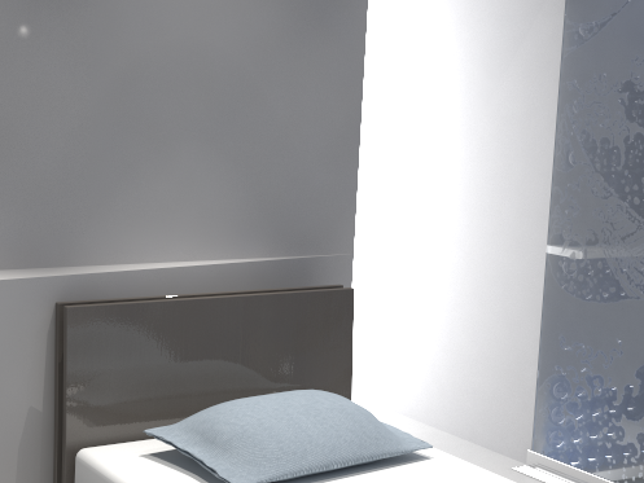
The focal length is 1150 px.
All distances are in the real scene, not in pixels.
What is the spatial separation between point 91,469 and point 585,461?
2.14m

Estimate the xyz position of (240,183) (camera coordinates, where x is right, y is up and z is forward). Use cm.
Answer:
(-27, 19, 376)

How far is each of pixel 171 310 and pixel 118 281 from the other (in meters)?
0.18

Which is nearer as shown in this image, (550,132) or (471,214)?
(550,132)

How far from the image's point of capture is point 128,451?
323 cm

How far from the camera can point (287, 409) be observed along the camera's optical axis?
3219 mm

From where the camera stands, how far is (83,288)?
3327 millimetres

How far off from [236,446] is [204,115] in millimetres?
1125

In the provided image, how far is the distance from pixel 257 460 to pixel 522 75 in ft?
7.64

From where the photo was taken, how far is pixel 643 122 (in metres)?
4.24

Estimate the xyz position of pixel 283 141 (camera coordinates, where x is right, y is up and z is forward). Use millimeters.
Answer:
(-130, 333, 3833)

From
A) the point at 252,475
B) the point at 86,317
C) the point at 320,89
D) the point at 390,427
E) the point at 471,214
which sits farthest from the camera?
the point at 471,214

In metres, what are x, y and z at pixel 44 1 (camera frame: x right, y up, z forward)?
(-0.80, 0.70, 3.27)

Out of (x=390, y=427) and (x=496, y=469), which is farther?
(x=496, y=469)

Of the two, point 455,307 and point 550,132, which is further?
point 455,307

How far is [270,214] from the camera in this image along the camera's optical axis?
3843 mm

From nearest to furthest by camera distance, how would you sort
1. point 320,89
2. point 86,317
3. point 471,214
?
point 86,317
point 320,89
point 471,214

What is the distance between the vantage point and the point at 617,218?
435 cm

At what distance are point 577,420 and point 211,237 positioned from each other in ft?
5.59

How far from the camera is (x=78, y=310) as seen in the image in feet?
10.6

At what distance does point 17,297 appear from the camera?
3.18 m

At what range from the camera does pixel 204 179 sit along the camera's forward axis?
3670mm

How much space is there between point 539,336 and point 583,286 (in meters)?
0.32
